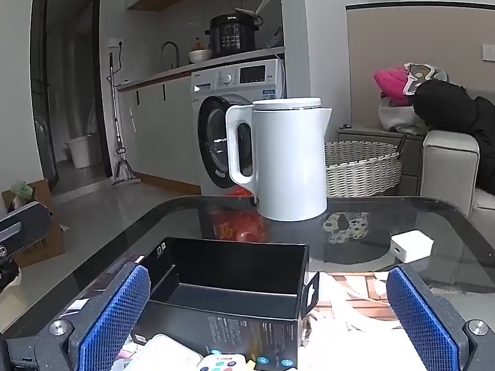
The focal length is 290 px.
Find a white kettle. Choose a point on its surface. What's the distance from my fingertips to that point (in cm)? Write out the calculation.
Where the fingertips would meet: pixel (270, 265), depth ≈ 12.9 cm
White kettle: pixel (287, 181), depth ≈ 53.1 cm
Ahead = object depth - fingertip depth = 53.1 - 12.9 = 40.2 cm
Right of the fingertips ≈ 3.4 cm
Down from the fingertips ≈ -4.5 cm
Distance = √(ahead² + right² + down²) = √(40.2² + 3.4² + (-4.5)²) = 40.6 cm
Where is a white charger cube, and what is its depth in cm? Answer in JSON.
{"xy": [410, 247], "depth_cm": 37.7}
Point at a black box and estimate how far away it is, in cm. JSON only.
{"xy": [243, 298], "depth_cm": 32.8}
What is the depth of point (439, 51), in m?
1.251
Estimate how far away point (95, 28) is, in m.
2.005
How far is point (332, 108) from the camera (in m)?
1.448
